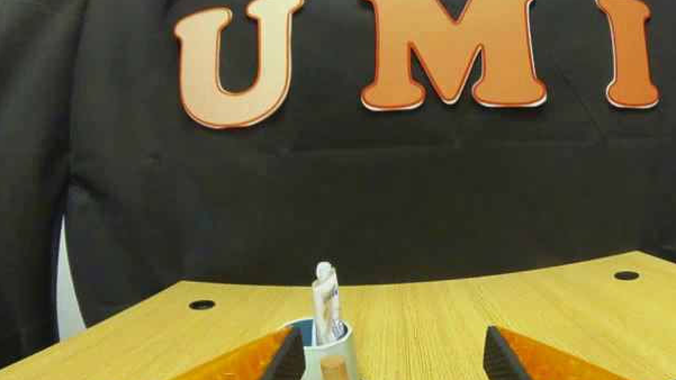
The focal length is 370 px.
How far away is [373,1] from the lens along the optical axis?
0.298 meters

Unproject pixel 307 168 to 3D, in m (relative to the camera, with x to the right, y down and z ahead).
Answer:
(-0.029, -0.023, 0.335)

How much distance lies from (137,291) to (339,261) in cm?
24.5

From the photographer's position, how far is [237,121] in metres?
0.332

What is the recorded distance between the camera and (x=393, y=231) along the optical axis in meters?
0.339

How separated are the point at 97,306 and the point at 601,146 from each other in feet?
1.951

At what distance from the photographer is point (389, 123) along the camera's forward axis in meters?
0.318

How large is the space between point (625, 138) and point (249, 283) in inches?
17.59

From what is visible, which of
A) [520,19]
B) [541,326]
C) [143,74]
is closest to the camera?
[541,326]

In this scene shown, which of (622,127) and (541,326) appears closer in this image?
(541,326)

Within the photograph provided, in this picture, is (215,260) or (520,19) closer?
(520,19)

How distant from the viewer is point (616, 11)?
0.262 metres

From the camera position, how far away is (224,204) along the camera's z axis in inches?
13.84

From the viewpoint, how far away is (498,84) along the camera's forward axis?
29.7 cm

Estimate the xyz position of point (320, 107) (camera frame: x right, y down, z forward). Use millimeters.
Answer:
(-18, -86, 322)

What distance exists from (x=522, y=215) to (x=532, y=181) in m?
0.040

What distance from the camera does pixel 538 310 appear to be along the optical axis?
0.250m

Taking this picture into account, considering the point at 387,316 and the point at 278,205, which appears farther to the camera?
the point at 278,205

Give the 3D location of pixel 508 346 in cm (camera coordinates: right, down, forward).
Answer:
(5.9, 6.5, 10.7)

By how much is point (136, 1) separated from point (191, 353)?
0.423m

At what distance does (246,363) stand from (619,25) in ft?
1.514

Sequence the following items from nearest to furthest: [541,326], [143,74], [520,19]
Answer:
[541,326], [520,19], [143,74]

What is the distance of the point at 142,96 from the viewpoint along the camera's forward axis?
13.39 inches
